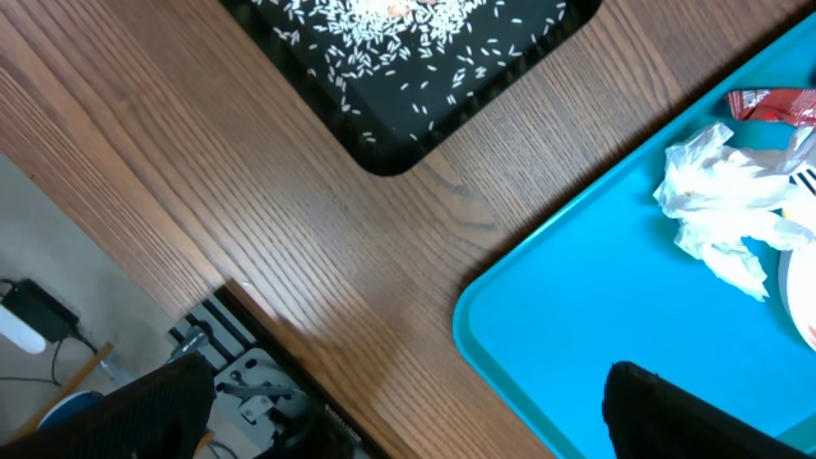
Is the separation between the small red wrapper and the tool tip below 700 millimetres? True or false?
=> True
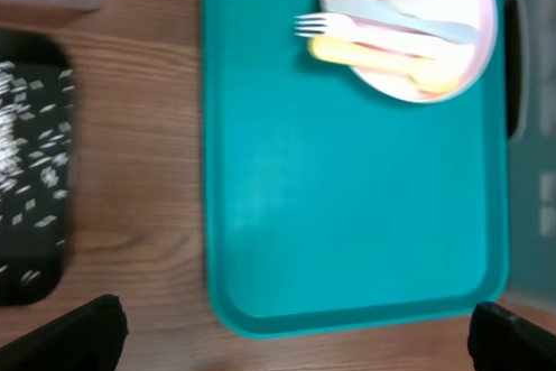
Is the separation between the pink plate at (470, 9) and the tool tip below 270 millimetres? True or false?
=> False
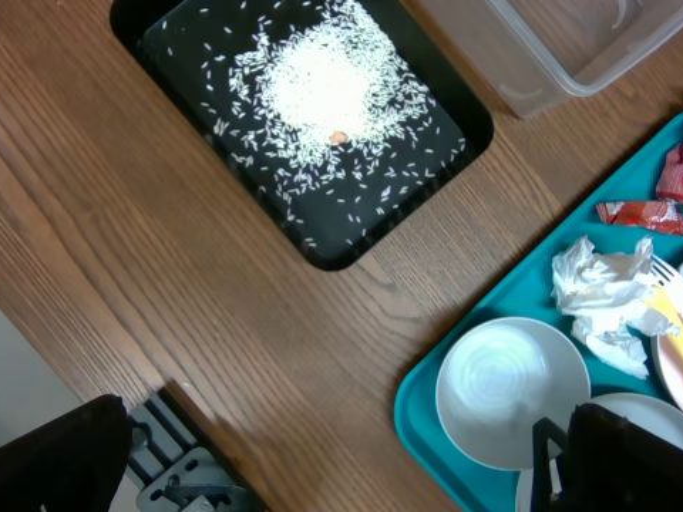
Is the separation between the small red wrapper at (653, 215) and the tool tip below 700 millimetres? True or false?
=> True
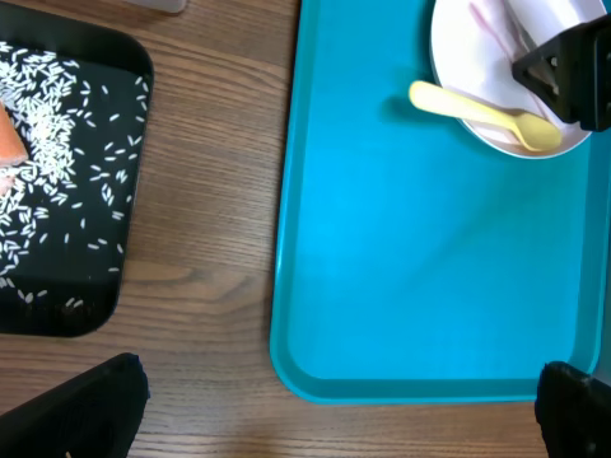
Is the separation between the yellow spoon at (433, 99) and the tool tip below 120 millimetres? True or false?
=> False
